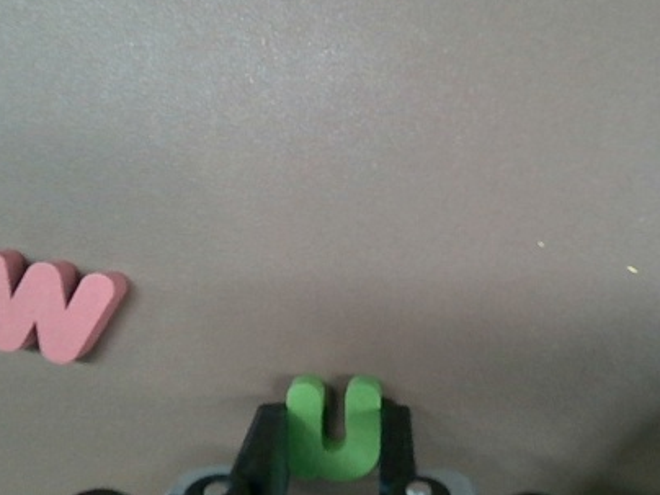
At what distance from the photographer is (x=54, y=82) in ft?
0.540

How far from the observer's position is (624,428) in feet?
0.508

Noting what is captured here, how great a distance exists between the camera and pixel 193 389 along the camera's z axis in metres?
0.167

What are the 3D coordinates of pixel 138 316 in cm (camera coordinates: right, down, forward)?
(-4.9, 1.7, 16.7)

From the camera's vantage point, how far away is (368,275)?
0.524ft

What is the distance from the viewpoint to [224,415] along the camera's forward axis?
6.56 inches

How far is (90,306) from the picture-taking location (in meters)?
0.160

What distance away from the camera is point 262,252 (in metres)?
0.162

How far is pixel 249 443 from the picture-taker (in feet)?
0.465

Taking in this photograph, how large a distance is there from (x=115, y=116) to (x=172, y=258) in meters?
0.039

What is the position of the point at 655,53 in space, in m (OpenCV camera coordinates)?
(0.080, -0.048, 0.147)

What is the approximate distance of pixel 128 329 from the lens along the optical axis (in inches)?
6.60

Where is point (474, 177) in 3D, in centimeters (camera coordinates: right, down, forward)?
(3.6, -1.8, 15.5)

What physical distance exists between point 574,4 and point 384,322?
0.302 feet

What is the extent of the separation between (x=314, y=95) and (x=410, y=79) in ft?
0.080

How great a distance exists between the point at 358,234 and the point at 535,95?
0.183 ft

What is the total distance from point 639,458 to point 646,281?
0.146 ft

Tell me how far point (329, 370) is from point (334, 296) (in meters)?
0.019
